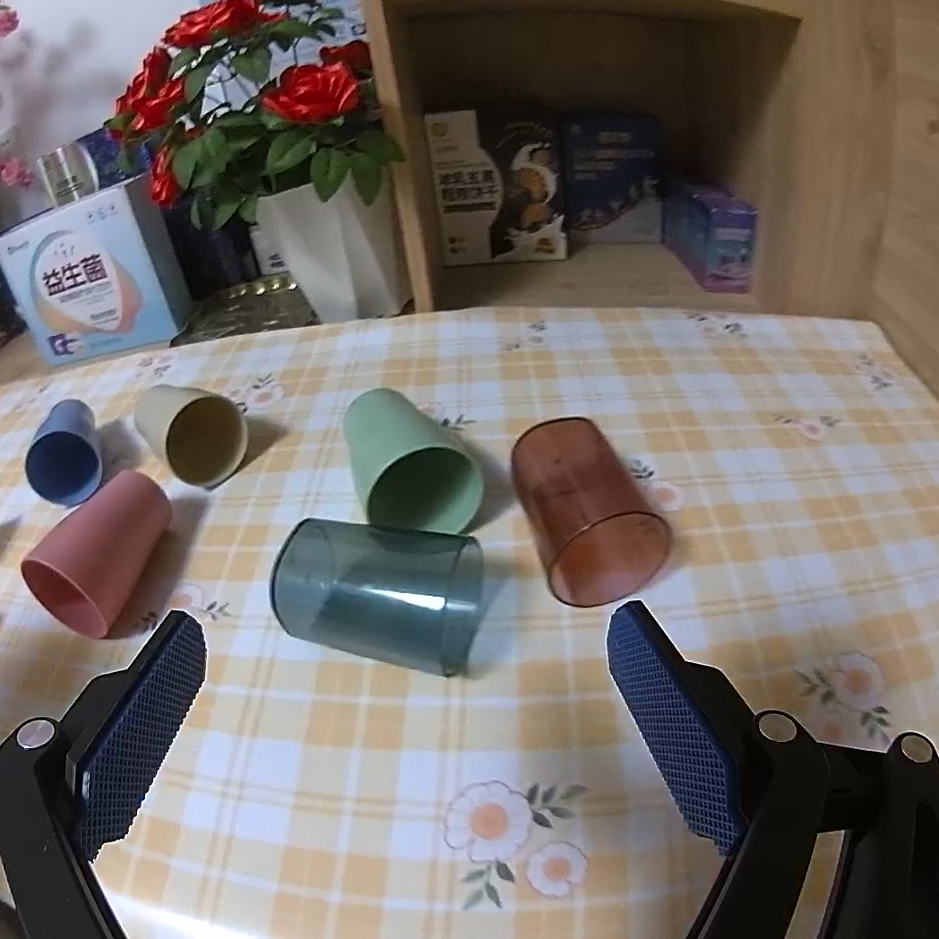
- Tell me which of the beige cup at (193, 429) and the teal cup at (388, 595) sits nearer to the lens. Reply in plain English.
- Depth-wise, of the beige cup at (193, 429) and the teal cup at (388, 595), the nearer is the teal cup.
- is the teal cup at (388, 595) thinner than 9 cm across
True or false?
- true
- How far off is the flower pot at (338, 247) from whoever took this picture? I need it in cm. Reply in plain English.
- In camera coordinates, the flower pot at (338, 247) has a depth of 53.9 cm.
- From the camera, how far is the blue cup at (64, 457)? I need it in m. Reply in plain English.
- The distance from the camera to the blue cup at (64, 457) is 0.432 m.
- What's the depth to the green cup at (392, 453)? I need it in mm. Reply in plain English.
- Relative to the camera, the green cup at (392, 453) sits at a depth of 298 mm.
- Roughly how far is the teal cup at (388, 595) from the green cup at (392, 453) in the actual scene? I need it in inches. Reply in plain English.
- The teal cup at (388, 595) and the green cup at (392, 453) are 3.4 in apart.
